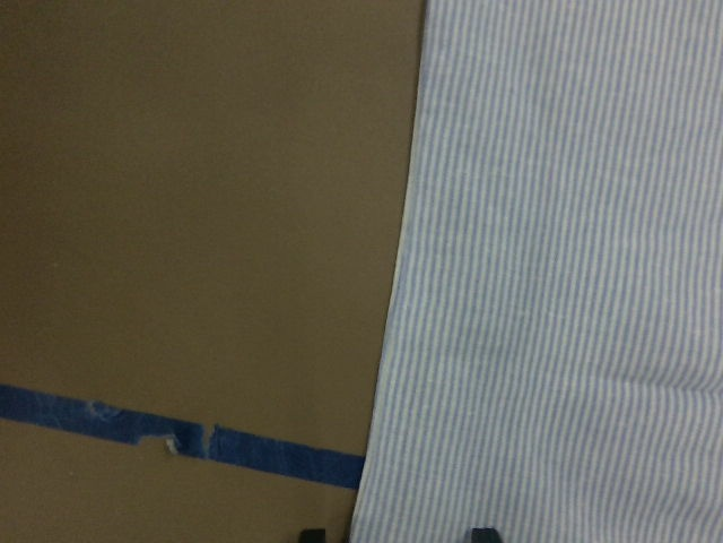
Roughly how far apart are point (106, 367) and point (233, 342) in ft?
0.124

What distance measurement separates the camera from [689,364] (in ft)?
0.496

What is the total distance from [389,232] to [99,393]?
9.7 cm

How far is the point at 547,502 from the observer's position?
152 mm

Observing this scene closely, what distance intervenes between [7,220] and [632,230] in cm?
18.3

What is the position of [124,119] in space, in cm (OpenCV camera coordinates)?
(-6.9, -4.5, 15.3)

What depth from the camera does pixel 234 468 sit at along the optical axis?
0.154m

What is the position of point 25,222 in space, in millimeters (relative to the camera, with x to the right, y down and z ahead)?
(-99, -15, 153)

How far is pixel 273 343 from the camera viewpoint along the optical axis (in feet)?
0.503

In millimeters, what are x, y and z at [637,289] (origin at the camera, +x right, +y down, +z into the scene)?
(80, 4, 152)

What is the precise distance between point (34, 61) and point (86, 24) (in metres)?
0.019

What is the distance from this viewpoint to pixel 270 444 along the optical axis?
0.153 metres

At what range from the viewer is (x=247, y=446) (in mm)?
154

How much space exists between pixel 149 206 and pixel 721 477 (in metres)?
0.184

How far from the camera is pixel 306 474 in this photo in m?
0.154

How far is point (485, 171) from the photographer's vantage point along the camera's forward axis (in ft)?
0.501

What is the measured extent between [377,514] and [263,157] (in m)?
0.109

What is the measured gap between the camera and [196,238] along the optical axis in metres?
0.153
